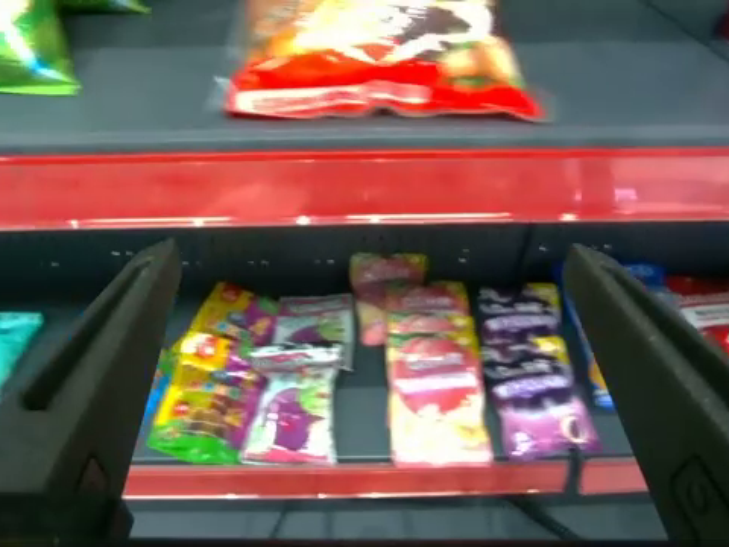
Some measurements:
In this photo, of the surface at (x=138, y=335) and the surface at (x=457, y=75), the more distant one is the surface at (x=457, y=75).
In this photo, of the potato-slice bag at (x=377, y=63) and the surface at (x=444, y=461), the more distant one is the surface at (x=444, y=461).
In this photo, of the surface at (x=170, y=46) and the surface at (x=386, y=69), the more distant one is the surface at (x=170, y=46).
In this photo, of the surface at (x=549, y=476) and the surface at (x=494, y=135), the more distant one is the surface at (x=549, y=476).
The distance separating the potato-slice bag at (x=377, y=63) and the surface at (x=457, y=75) is roughly 4 centimetres.
The estimated distance from the surface at (x=170, y=46) to the surface at (x=494, y=135) is 25 centimetres.
